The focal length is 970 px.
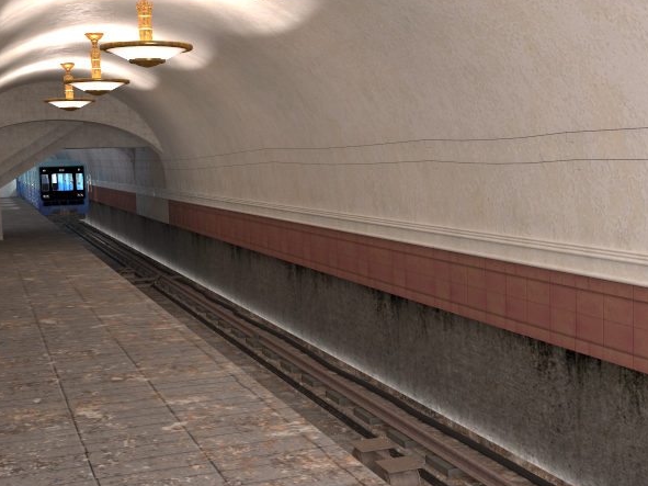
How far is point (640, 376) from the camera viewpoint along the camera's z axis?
7.62 m

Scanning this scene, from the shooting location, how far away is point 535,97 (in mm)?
8110

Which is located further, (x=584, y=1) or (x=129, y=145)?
(x=129, y=145)

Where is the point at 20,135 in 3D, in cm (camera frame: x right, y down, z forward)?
(-768, -271, 2505)

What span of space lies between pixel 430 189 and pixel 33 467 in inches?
221

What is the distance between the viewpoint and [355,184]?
12.9 meters

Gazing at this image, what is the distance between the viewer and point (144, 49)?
34.5 feet

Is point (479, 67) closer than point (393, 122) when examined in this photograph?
Yes

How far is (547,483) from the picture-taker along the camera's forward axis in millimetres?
8625

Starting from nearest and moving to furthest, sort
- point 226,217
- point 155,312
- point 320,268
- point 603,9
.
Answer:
point 603,9 < point 155,312 < point 320,268 < point 226,217

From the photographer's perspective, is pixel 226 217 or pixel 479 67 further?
pixel 226 217

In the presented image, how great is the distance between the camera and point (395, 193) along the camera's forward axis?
1171 cm

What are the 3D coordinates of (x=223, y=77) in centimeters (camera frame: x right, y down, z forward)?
(-160, -264, 1567)

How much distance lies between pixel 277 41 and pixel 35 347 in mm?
4670

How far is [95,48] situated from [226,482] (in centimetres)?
1065

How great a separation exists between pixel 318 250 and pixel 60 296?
13.1ft

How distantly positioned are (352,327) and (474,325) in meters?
3.73

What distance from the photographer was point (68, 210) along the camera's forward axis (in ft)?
155

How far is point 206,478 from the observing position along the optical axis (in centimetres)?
624

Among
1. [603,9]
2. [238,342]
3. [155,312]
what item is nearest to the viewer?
[603,9]

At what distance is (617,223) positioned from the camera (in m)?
7.59

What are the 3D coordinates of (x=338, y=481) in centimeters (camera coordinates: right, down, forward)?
(9, 150, 609)

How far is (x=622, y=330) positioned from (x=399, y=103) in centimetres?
402
